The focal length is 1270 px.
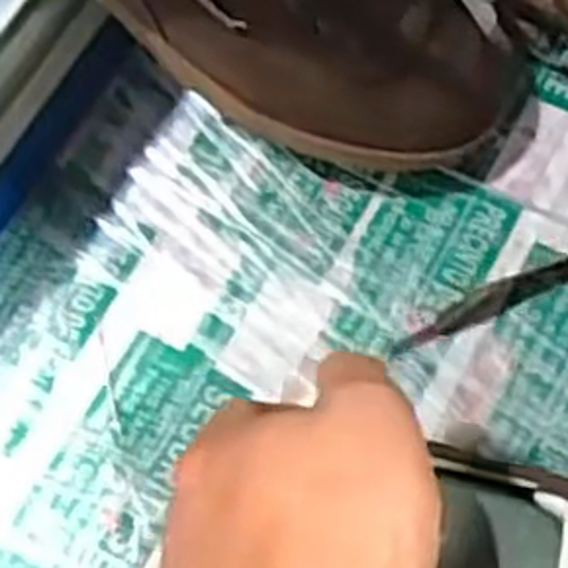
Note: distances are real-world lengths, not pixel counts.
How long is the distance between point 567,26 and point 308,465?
0.274m

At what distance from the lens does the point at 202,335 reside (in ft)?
1.729

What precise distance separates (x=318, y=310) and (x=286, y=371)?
0.094 feet

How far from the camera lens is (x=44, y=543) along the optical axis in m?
0.505

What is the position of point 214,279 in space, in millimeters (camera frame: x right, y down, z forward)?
(-28, -2, 536)

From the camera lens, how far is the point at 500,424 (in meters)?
0.500

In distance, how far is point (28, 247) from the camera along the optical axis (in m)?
0.550

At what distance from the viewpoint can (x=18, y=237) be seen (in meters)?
0.552

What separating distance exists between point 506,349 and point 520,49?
140 millimetres

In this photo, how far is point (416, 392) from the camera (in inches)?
20.11

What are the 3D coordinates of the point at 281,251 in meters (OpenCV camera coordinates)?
(-0.001, -0.014, 0.537)

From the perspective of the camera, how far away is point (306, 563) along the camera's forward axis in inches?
13.58

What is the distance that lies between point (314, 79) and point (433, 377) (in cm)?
12.8

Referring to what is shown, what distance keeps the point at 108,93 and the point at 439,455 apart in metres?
0.239

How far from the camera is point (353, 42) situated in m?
0.480

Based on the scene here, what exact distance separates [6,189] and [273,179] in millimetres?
114

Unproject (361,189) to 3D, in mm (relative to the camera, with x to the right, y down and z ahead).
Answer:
(33, -41, 542)

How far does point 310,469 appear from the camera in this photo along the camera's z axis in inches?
14.30
